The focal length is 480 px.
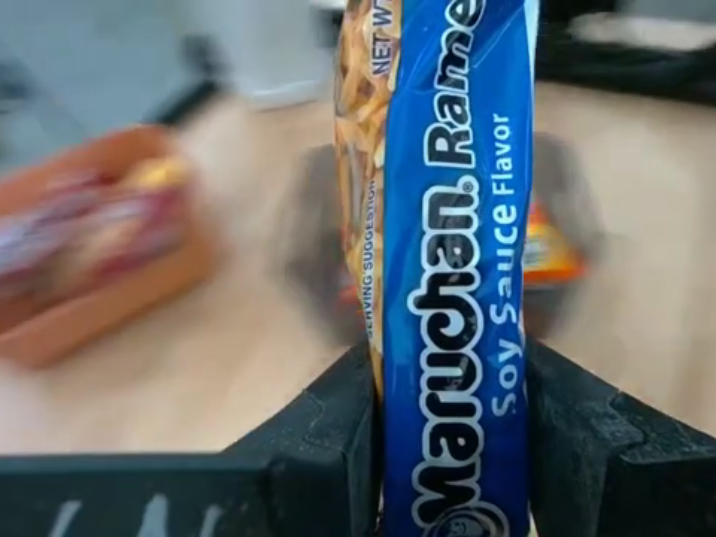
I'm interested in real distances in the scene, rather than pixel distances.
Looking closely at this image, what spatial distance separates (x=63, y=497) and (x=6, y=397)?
1.361ft

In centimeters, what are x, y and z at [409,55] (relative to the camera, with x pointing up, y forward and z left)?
(3.6, 8.2, -0.9)

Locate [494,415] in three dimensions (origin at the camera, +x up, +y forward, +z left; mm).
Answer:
(-23, 73, -21)

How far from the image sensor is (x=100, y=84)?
235.1cm

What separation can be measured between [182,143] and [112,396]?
0.961 feet

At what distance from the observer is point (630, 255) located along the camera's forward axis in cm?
36.0

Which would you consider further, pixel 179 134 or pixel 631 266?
pixel 179 134

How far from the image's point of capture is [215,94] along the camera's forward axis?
602 millimetres

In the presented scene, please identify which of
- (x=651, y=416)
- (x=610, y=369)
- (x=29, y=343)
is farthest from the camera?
(x=29, y=343)

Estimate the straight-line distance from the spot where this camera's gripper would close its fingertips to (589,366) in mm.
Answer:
248

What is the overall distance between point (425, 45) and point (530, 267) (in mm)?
232

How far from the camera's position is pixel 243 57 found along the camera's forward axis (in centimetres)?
50.6

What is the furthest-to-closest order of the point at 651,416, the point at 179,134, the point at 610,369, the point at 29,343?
1. the point at 179,134
2. the point at 29,343
3. the point at 610,369
4. the point at 651,416

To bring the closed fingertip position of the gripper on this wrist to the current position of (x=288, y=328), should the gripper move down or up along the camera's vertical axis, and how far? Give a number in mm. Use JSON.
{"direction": "down", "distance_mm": 25}

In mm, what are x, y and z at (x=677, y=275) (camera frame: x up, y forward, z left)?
(-5, 342, -243)

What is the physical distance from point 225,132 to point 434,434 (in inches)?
20.89

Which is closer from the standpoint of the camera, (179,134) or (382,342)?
(382,342)

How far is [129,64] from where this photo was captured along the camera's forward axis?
8.060 ft

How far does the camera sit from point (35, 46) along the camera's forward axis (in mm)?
2702

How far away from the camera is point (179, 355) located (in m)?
0.373

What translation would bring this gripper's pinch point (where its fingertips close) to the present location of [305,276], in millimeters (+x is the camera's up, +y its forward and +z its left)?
(13, 293, 63)

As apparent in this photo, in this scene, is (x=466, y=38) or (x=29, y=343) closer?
(x=466, y=38)

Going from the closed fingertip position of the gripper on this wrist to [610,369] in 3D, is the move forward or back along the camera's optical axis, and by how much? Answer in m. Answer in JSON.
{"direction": "forward", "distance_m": 0.199}

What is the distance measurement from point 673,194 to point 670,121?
110mm

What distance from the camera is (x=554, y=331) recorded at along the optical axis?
0.327m

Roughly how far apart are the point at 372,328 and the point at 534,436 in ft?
0.112

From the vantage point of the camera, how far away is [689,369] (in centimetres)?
29.7
